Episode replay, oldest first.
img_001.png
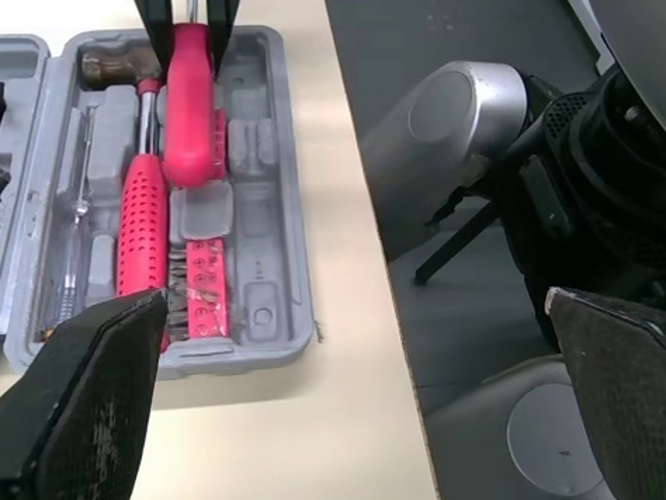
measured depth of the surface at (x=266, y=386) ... 22.5 cm
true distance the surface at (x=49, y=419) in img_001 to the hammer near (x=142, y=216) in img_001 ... 18.8 cm
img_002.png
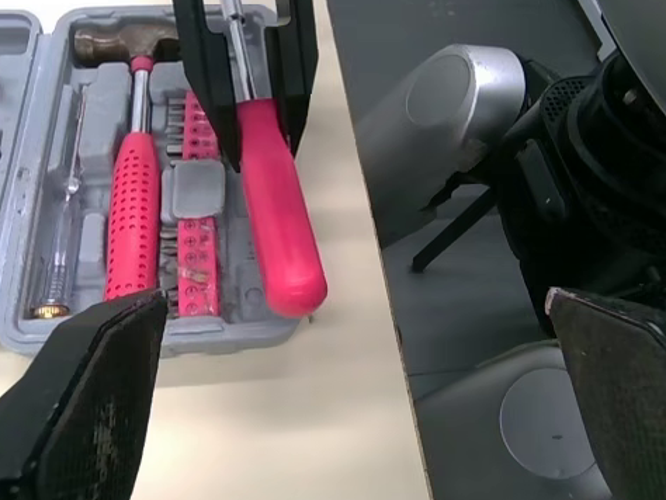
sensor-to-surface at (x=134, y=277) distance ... 21.6 cm
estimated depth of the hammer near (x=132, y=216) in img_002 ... 23.1 cm
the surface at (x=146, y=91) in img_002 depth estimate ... 27.2 cm
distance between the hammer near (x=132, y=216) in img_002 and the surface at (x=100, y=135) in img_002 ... 5.0 cm
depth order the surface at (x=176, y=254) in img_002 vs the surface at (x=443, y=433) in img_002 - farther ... The surface at (x=443, y=433) in img_002
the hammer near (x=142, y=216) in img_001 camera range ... 23.7 cm
